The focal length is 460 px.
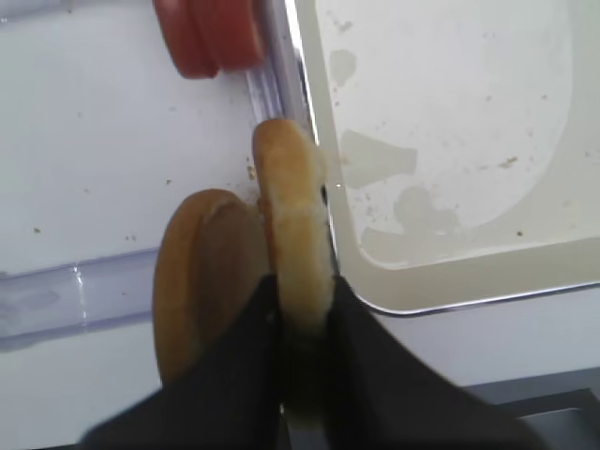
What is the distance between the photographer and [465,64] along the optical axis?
0.611 feet

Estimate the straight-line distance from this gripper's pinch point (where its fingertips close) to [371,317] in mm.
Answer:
31

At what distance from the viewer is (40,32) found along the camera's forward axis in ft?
0.613

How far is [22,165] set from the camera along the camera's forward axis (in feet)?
0.665

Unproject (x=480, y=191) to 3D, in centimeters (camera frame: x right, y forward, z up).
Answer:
(7.8, 20.1, 0.5)

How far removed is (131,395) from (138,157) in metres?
0.124

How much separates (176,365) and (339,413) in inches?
2.11

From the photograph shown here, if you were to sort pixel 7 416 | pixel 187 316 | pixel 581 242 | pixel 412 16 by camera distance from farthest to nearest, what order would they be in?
1. pixel 7 416
2. pixel 581 242
3. pixel 412 16
4. pixel 187 316

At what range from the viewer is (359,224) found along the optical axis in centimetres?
20.6

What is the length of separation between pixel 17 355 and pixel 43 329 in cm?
2.2

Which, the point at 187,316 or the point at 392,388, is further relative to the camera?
the point at 187,316

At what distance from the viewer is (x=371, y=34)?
184mm

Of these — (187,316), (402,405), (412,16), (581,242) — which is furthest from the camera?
(581,242)

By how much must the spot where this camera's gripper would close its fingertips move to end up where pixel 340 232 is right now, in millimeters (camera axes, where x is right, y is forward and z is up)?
(17, 85, 15)

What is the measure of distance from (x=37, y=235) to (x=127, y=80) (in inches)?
3.32

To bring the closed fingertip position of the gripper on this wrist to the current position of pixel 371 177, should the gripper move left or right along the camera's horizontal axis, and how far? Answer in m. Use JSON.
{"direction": "right", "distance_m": 0.030}

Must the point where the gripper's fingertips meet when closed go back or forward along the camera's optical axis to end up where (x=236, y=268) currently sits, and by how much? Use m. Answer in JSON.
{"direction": "forward", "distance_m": 0.030}

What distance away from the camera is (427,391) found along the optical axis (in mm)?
66

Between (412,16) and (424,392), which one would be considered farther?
(412,16)

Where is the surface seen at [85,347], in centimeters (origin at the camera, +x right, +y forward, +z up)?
(-10.6, 22.8, -7.1)

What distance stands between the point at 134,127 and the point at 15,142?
52 mm

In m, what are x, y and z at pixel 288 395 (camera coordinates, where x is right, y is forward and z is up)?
(-0.003, 0.099, -0.041)

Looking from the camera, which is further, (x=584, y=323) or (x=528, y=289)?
(x=584, y=323)

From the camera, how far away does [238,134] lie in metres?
0.198

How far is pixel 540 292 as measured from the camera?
18.9 cm

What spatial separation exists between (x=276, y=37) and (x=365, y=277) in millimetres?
109

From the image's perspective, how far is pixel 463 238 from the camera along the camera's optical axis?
0.681ft
